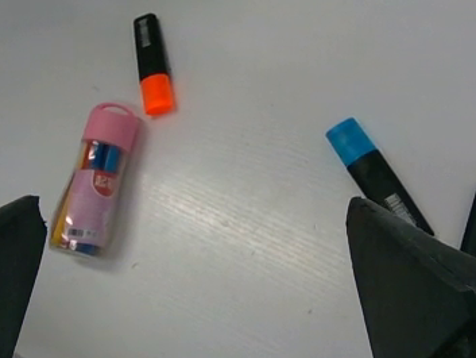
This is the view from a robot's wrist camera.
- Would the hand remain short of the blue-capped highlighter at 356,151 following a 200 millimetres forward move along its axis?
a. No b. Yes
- a. No
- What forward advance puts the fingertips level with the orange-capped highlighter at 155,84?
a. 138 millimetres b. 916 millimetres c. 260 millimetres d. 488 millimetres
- c. 260 millimetres
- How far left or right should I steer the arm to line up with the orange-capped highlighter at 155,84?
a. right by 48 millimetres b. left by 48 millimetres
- b. left by 48 millimetres
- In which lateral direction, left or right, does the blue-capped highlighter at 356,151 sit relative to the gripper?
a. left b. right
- b. right
